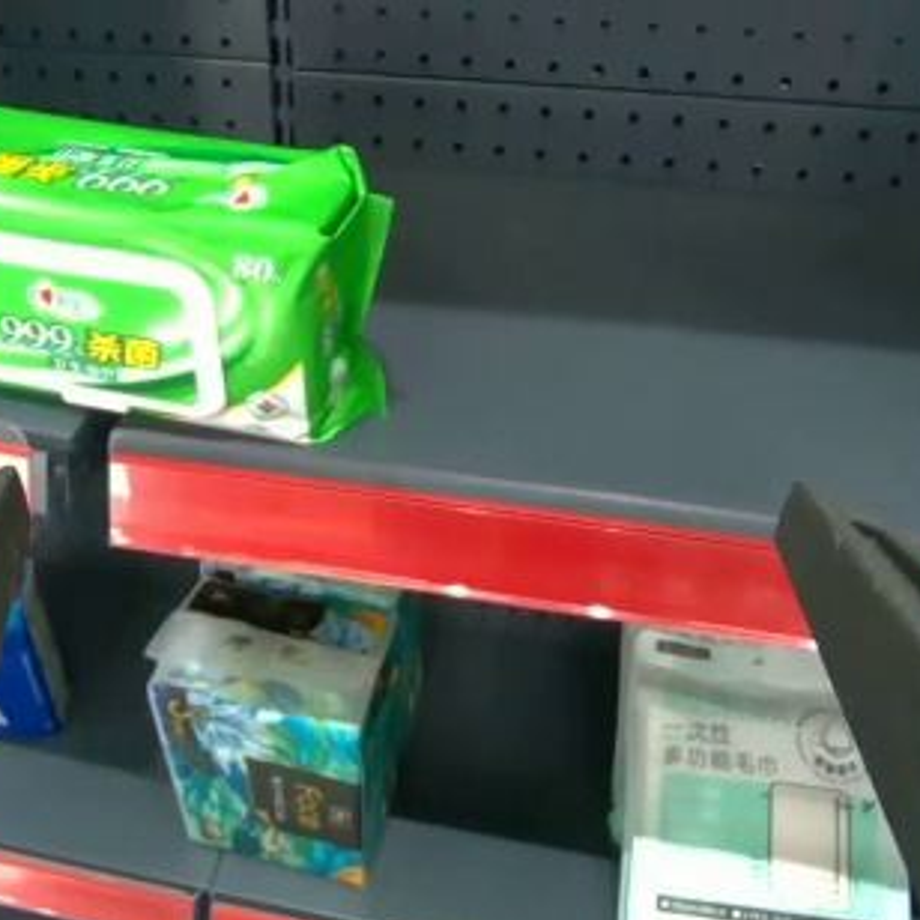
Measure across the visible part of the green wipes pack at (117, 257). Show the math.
Real span ≈ 10.8 cm
Endpoints: (97, 412), (134, 130)
Span in the image = sqrt((134 - 97)^2 + (412 - 130)^2) = 284 px
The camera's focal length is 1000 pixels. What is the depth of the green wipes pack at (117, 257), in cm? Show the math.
Distance = focal length * real span / span in the image = 1000 * 10.8 / 284 = 38.0 cm
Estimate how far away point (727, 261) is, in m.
0.514
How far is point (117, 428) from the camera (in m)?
0.403
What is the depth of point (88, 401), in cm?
40.2
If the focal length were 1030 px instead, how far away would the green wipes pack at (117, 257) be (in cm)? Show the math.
Distance = focal length * real span / span in the image = 1030 * 10.8 / 284 = 39.2 cm
